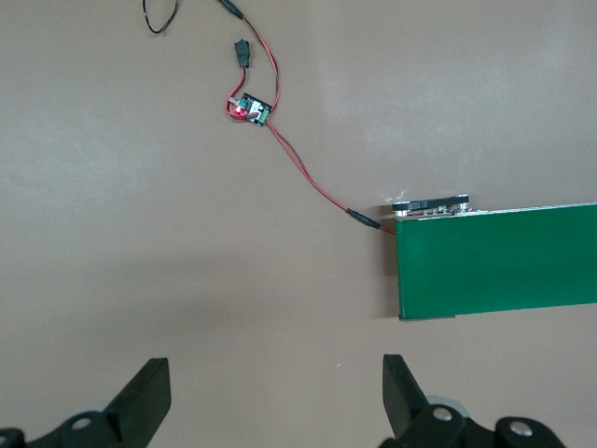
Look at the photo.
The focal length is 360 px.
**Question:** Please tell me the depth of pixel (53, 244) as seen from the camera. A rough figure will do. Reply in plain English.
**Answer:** Pixel (53, 244) sits about 60 cm away.

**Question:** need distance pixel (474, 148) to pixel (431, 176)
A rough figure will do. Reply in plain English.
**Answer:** Approximately 8 cm.

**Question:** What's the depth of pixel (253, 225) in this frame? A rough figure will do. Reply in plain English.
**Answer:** Estimated at 59 cm.

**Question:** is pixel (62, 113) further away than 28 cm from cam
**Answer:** Yes.

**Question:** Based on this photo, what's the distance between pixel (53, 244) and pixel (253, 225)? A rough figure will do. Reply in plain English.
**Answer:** They're about 34 cm apart.

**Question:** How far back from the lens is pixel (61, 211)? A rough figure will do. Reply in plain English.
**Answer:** It's about 59 cm away.

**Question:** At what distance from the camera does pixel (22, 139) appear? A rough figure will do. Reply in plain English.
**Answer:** Roughly 58 cm from the viewpoint.

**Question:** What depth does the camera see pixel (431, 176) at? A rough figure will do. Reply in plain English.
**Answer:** Depth: 58 cm.

